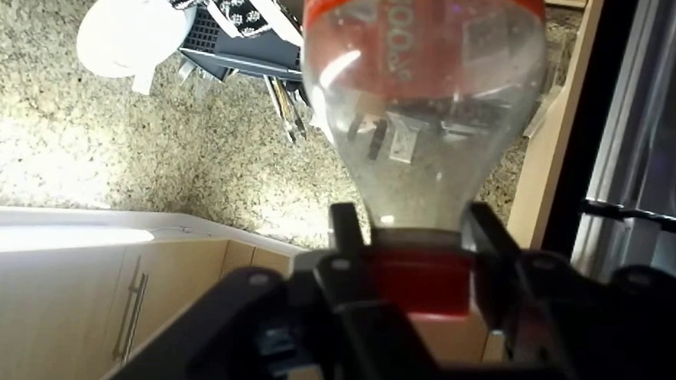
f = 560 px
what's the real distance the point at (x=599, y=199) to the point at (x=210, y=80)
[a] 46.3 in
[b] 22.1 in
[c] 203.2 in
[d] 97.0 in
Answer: [a] 46.3 in
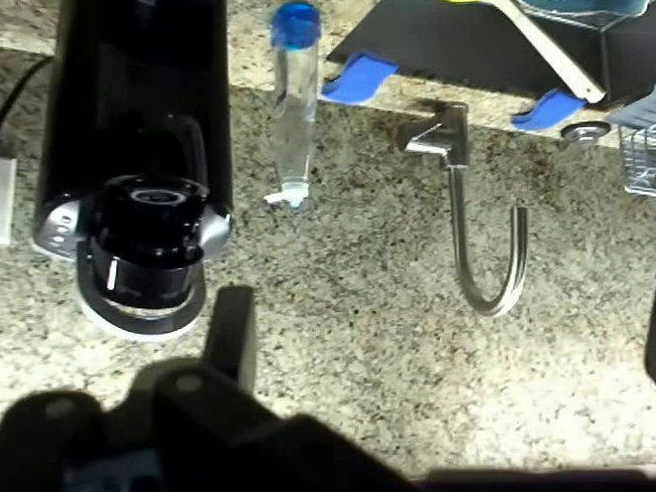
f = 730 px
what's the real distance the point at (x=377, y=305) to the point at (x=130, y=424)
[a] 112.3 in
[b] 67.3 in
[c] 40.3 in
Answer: [c] 40.3 in
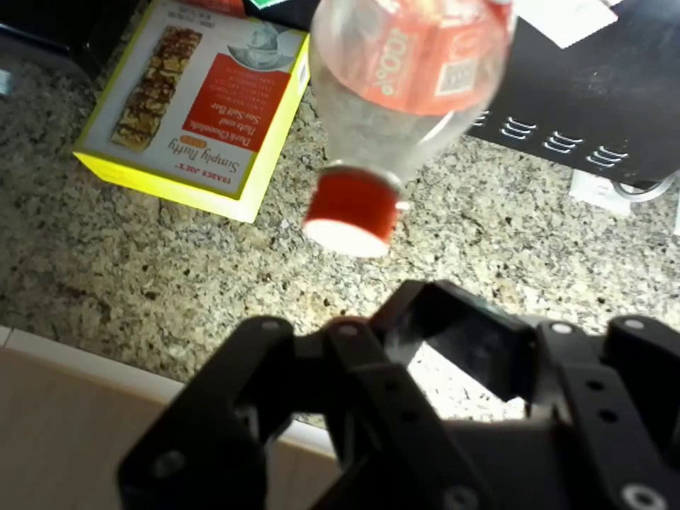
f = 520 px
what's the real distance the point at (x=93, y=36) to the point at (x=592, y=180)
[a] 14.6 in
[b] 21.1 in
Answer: [b] 21.1 in
